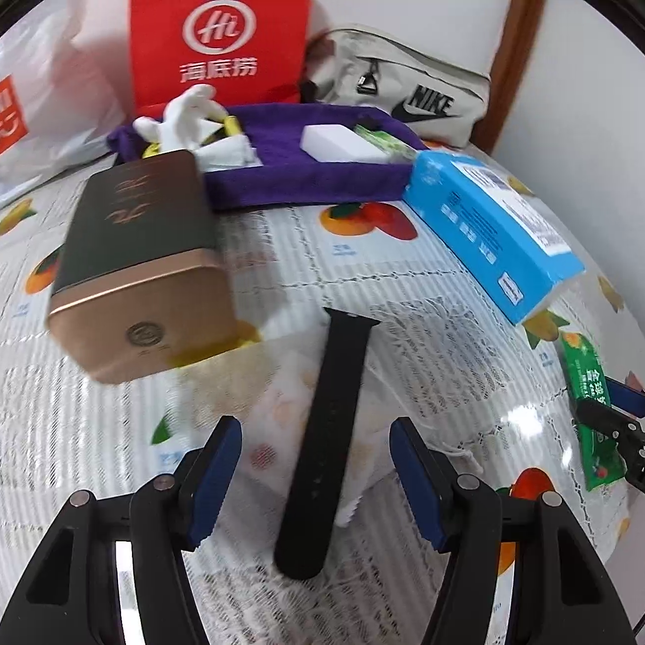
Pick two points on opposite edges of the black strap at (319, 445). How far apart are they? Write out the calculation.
Actual size ≈ 2.1 cm
Opposite edges: (301, 441), (349, 452)
Size in pixels = √((349 − 301)² + (452 − 441)²) = 49 px
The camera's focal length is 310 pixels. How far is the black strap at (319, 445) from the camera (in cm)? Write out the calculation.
Distance = focal length × actual size ÷ size in pixels = 310 × 2.1 ÷ 49 = 13.3 cm
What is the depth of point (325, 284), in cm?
18.8
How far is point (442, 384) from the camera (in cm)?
16.0
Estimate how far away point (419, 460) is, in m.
0.085
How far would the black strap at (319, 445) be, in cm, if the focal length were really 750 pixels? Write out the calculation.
Distance = focal length × actual size ÷ size in pixels = 750 × 2.1 ÷ 49 = 32.1 cm
